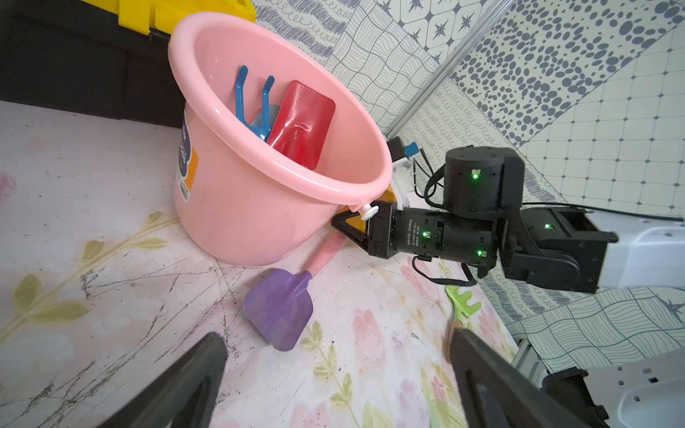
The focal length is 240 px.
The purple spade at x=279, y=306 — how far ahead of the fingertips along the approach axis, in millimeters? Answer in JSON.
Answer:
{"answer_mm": 141}
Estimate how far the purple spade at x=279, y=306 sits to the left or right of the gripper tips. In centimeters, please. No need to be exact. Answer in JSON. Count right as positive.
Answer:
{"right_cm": -7}
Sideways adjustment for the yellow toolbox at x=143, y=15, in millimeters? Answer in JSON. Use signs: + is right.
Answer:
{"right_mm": -178}
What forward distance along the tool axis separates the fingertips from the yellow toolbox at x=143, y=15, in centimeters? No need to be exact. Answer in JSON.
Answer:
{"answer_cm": 21}
